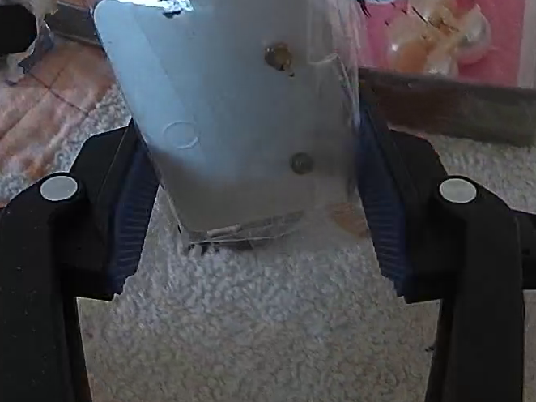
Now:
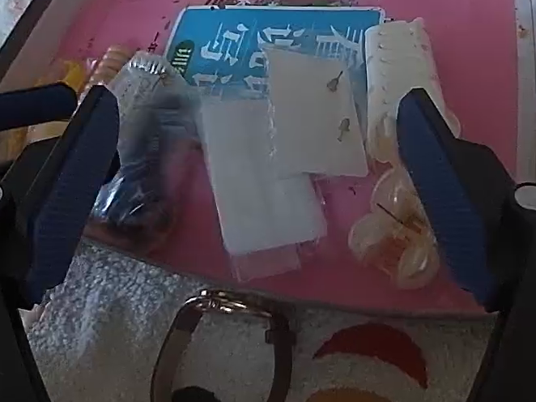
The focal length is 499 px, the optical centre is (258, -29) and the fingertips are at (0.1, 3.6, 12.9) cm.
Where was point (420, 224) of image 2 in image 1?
[447, 28]
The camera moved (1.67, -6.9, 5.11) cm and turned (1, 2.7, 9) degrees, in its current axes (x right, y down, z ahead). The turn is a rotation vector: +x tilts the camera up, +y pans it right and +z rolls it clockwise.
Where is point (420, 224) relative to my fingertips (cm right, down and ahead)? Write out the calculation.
In image 1: (447, 28)
Lens distortion: too large to triangulate
Estimated depth ≈ 14.4 cm
Right of the camera ≈ 5.4 cm
Down from the camera ≈ 8.4 cm
From the fingertips = (right, down, depth) − fingertips = (5.4, 8.4, 14.4) − (0.1, 3.6, 12.9) = (5.3, 4.8, 1.5) cm
Would the fingertips close on that exact spot? no
